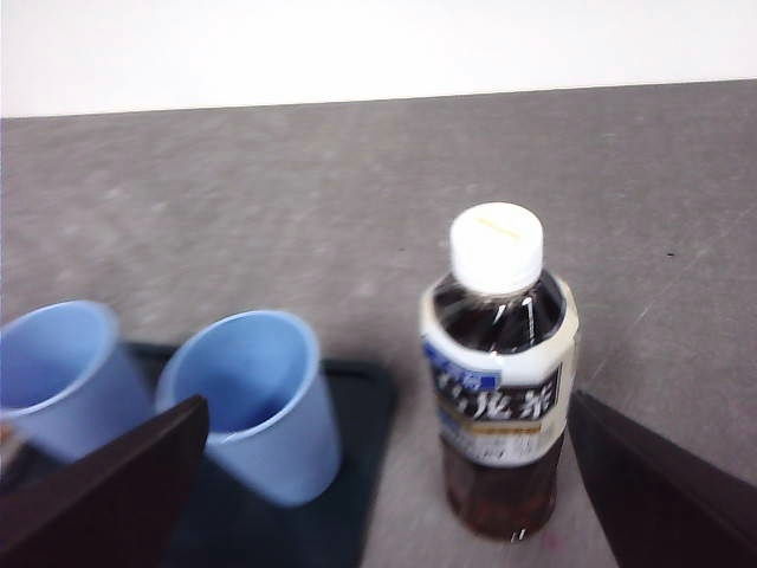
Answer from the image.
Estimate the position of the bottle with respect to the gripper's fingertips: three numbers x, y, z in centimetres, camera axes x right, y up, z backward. [3.7, 1.8, -5.7]
